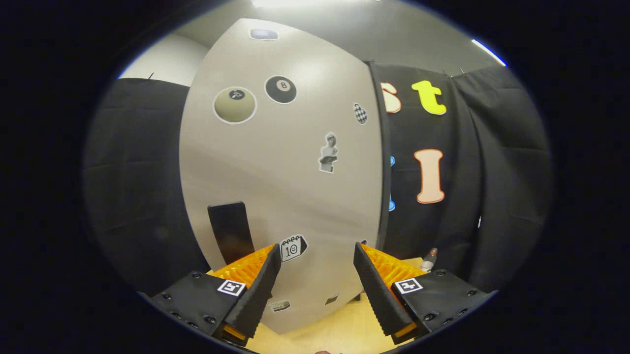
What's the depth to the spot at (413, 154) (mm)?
The spot at (413, 154) sits about 737 millimeters away.
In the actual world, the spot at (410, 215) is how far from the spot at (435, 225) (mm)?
That's roughly 195 millimeters.
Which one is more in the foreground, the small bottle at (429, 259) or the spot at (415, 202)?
The small bottle at (429, 259) is nearer the lens.
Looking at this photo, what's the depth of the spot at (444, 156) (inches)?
The spot at (444, 156) sits about 26.8 inches away.
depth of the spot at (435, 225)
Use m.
About 0.725 meters from the camera.
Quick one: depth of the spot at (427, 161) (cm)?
That's 71.7 centimeters.
